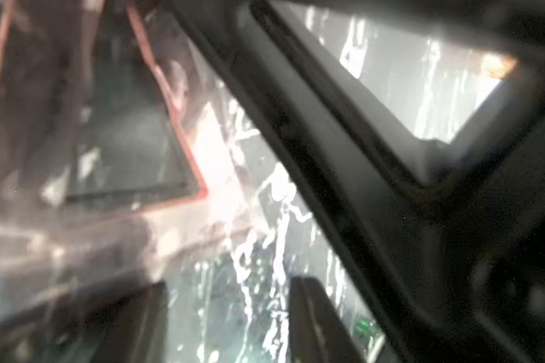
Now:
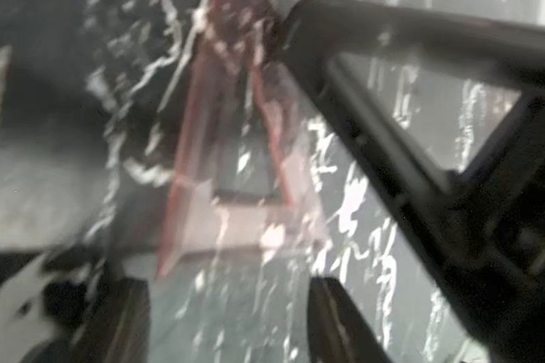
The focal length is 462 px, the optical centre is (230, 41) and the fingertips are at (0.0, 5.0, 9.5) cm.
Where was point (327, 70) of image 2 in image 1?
[237, 24]
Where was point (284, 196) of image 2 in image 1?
[188, 181]
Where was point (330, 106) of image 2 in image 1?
[240, 80]
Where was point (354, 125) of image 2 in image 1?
[277, 107]
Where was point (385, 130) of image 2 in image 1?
[322, 109]
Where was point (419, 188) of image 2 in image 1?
[372, 190]
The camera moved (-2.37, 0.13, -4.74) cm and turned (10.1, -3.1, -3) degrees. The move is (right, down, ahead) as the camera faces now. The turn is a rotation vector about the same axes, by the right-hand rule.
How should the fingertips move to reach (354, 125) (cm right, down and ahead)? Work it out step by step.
Same point in image 1: (277, 107)
Lens distortion: small
Corrected for the turn = (277, 107) rotated by (-10.1, 3.1, 3) degrees = (299, 197)
Disparity in y = 197 - 125 = 72 px
Pixels from centre = 197 - 41 = 156 px
Depth = (focal length * move down - pixels from centre * move ahead) / disparity = (462 * 0.13 - 156 * (-4.74)) / 72 = (60.06 - (-739.44)) / 72 = 799.5 / 72 = 11.1 cm
Right of the camera = (x - centre x) * depth / focal length = (354 - 230) * 11.1 / 462 = 3.0 cm
Down from the camera = (y - centre y) * depth / focal length = (125 - 41) * 11.1 / 462 = 2.0 cm
From the fingertips = (right, down, depth) - fingertips = (3.0, 2.0, 11.1) - (0.0, 5.0, 9.5) = (3.0, -3.0, 1.6) cm
Between the fingers? no
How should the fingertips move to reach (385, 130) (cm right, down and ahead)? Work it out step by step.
Same point in image 1: (322, 109)
Lens distortion: small
Corrected for the turn = (322, 109) rotated by (-10.1, 3.1, 3) degrees = (347, 203)
Disparity in y = 203 - 130 = 73 px
Pixels from centre = 203 - 41 = 162 px
Depth = (focal length * move down - pixels from centre * move ahead) / disparity = (462 * 0.13 - 162 * (-4.74)) / 73 = (60.06 - (-767.88)) / 73 = 827.94 / 73 = 11.3 cm
Right of the camera ≈ 3.8 cm
Down from the camera ≈ 2.0 cm
From the fingertips = (right, down, depth) - fingertips = (3.8, 2.0, 11.3) - (0.0, 5.0, 9.5) = (3.8, -3.0, 1.8) cm
Between the fingers? no
